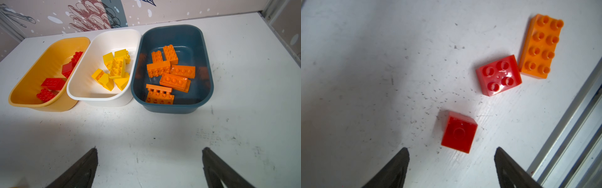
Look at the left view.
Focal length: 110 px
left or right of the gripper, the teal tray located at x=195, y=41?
It's right for the teal tray located at x=195, y=41.

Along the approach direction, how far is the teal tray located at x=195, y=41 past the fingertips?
Estimated 27 cm.

